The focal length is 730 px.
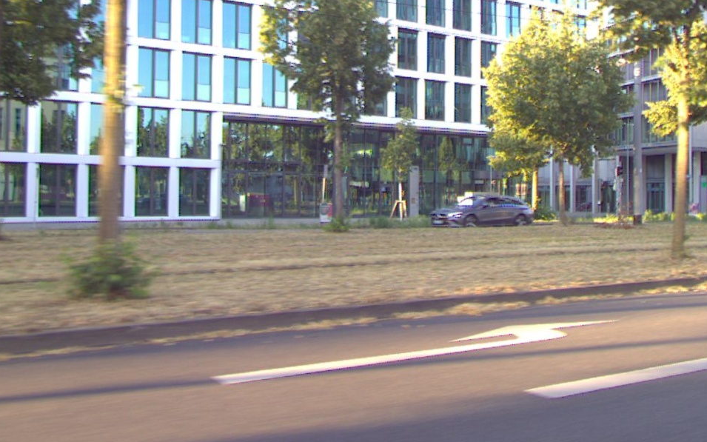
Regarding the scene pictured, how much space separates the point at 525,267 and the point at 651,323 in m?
3.29

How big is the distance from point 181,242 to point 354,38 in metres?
8.03

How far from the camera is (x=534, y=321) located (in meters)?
7.88

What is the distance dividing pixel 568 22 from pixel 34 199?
29080 mm

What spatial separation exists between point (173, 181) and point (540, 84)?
24537 millimetres

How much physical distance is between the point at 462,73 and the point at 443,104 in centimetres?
294

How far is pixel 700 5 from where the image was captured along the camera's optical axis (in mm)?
12482

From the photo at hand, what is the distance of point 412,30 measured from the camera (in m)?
53.4

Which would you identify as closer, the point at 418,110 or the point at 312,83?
the point at 312,83

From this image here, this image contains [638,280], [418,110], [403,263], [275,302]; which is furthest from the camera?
[418,110]

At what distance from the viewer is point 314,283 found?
29.3 ft

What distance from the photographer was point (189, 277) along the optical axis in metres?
9.83

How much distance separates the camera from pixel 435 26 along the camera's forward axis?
178 ft

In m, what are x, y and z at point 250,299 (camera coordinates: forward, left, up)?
(7.77, 1.10, -0.79)

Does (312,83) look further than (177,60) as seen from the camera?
No

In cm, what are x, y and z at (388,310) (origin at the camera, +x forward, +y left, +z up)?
(821, -38, -95)

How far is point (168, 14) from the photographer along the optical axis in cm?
4294

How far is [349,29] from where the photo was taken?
2122cm

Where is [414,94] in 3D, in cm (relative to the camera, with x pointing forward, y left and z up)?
(5356, -450, 900)

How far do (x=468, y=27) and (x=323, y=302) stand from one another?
51311 mm

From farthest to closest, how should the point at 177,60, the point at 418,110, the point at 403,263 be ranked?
the point at 418,110 → the point at 177,60 → the point at 403,263

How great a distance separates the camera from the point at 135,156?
4218 cm

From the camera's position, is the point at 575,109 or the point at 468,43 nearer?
the point at 575,109
